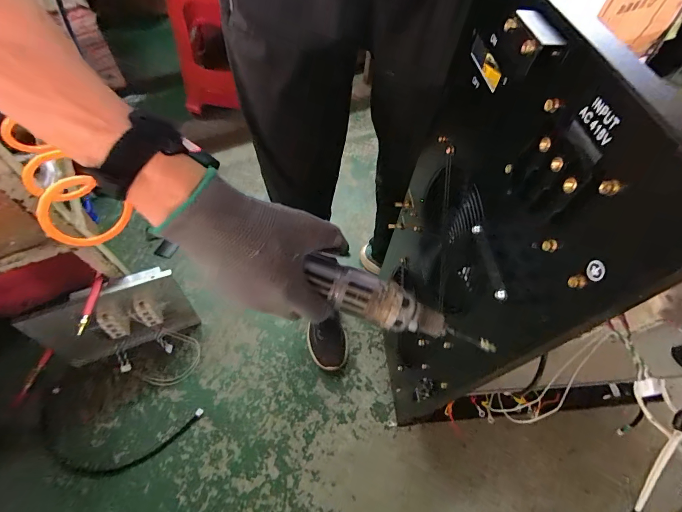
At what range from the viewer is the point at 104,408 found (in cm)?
84.7

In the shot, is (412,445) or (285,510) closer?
(285,510)

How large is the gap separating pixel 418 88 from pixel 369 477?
0.83m

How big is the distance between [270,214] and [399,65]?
0.35 meters

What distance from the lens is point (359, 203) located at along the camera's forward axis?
1332mm

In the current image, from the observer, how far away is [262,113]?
502mm

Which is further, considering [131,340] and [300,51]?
[131,340]

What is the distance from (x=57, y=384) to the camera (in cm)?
85.8

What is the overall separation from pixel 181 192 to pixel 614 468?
118.7cm

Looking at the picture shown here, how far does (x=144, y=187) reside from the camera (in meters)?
0.23

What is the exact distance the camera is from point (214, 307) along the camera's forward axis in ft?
3.30

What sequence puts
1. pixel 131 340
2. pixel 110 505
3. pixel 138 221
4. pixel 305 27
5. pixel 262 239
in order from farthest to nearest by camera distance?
pixel 138 221
pixel 131 340
pixel 110 505
pixel 305 27
pixel 262 239

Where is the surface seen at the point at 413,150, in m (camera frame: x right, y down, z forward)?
(0.124, -0.181, 0.583)

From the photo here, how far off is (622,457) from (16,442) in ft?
4.79

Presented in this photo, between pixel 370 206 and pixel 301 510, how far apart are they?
97.0cm

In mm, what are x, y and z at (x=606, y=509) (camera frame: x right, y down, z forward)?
(646, 618, 824)

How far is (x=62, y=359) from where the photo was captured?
2.926 feet

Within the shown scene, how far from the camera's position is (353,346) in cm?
96.7

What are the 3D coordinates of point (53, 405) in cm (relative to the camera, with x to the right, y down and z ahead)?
(-70.8, 36.9, 83.3)

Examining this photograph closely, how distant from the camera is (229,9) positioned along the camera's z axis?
436mm

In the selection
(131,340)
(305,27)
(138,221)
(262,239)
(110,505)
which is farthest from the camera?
(138,221)

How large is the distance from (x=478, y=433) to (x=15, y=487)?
3.517ft

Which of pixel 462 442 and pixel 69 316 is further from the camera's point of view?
pixel 462 442
